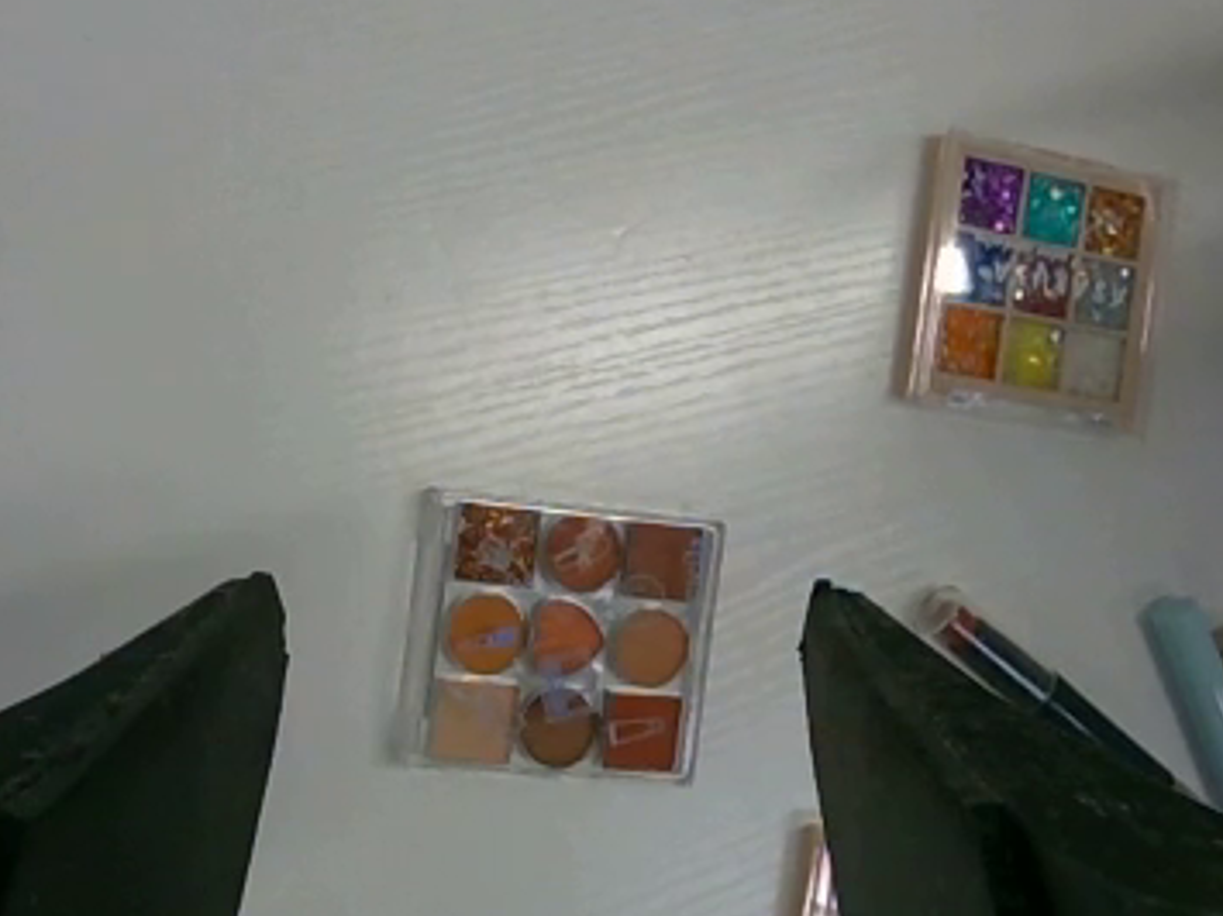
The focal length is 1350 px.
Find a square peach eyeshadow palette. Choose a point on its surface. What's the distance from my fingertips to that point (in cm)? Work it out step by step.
Where the fingertips would meet: pixel (540, 610), depth ≈ 14.9 cm
Square peach eyeshadow palette: pixel (563, 614), depth ≈ 32.4 cm
Forward = object depth - fingertip depth = 32.4 - 14.9 = 17.5 cm
Right of the fingertips ≈ -0.3 cm
Down from the fingertips ≈ 2.3 cm
Distance = √(forward² + right² + down²) = √(17.5² + (-0.3)² + 2.3²) = 17.7 cm
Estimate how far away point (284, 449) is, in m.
0.306
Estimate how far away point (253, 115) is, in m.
0.302
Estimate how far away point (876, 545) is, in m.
0.349
